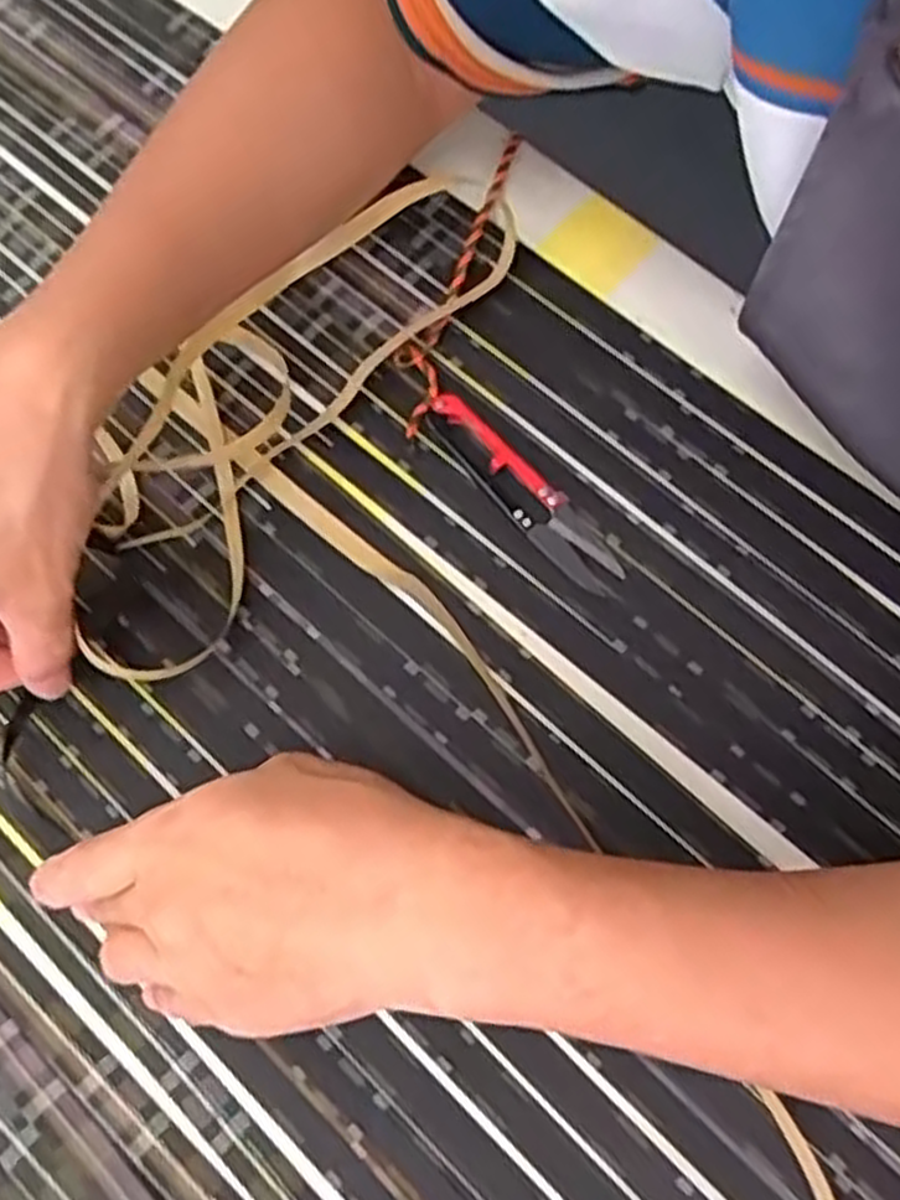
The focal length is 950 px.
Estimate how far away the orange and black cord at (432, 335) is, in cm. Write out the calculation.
Edge pixels: (510, 134), (411, 438)
Real span ≈ 14.3 cm
Apparent span = sqrt((510 - 411)^2 + (438 - 134)^2) = 320 px
Distance = focal length * real span / apparent span = 950 * 14.3 / 320 = 42.5 cm
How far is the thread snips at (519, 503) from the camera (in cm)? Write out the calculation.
Edge pixels: (428, 406), (612, 591)
Real span ≈ 10.7 cm
Apparent span = sqrt((612 - 428)^2 + (591 - 406)^2) = 261 px
Distance = focal length * real span / apparent span = 950 * 10.7 / 261 = 38.9 cm
